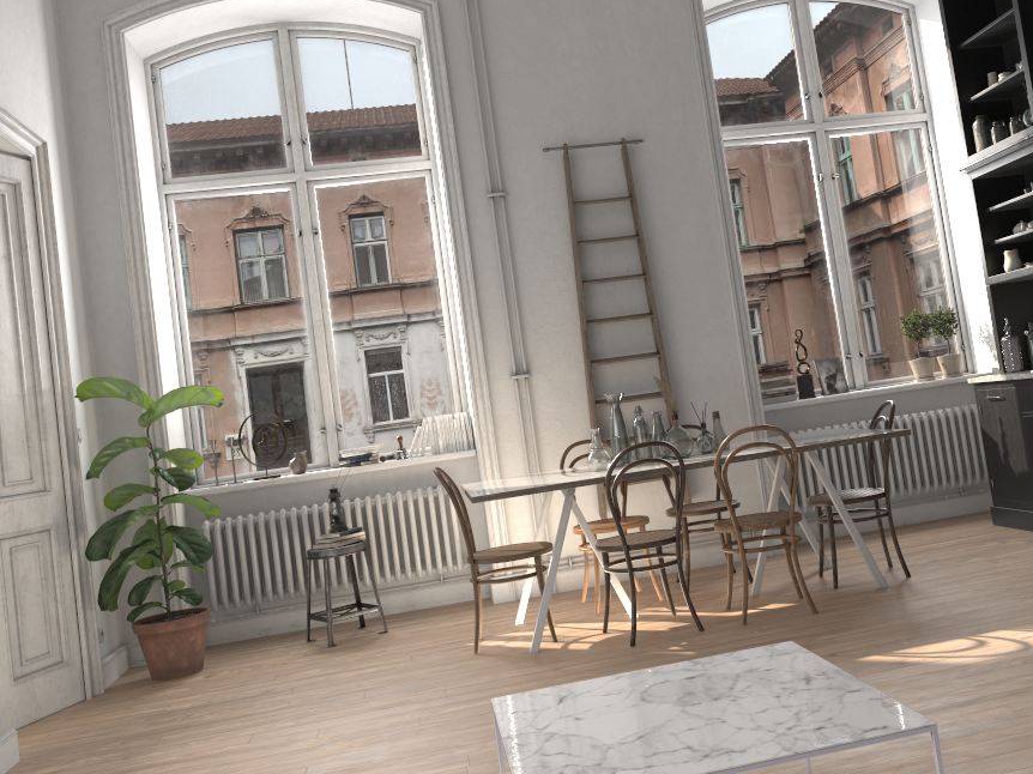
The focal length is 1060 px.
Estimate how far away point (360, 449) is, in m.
6.774
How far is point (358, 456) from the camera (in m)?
6.756
